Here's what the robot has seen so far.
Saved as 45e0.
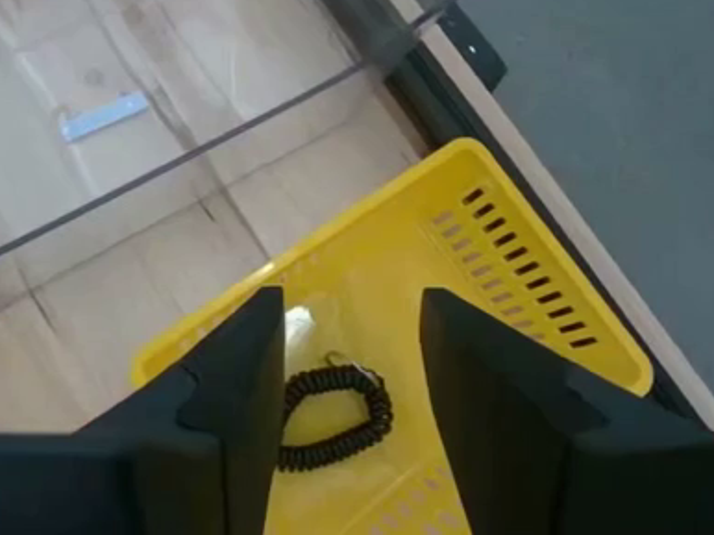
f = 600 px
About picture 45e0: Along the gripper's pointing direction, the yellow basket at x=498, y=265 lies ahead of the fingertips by 12.8 centimeters.
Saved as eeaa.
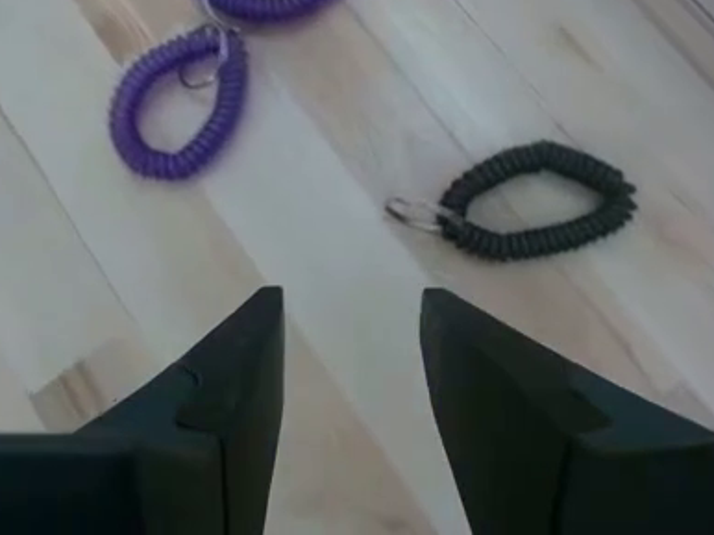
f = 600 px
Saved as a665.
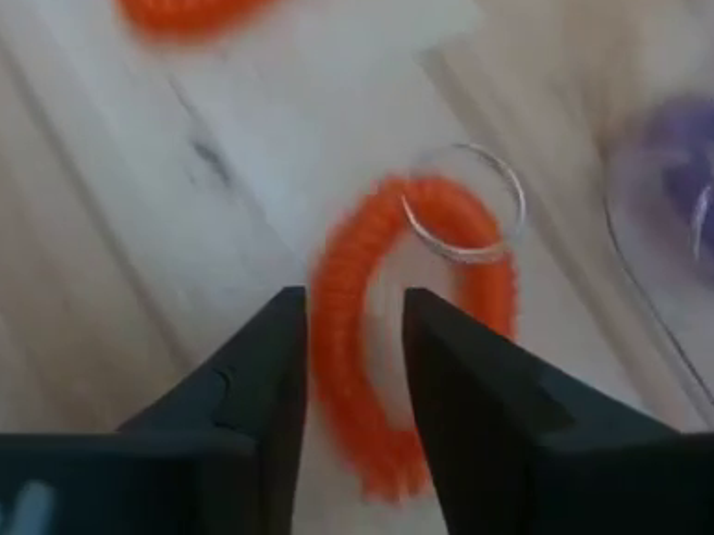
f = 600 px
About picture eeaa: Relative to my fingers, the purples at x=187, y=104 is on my left.
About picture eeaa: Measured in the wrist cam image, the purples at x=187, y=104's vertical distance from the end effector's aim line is 1.5 centimeters up.
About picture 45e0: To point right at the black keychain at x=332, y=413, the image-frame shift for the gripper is down.
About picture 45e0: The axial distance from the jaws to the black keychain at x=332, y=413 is 10.3 centimeters.
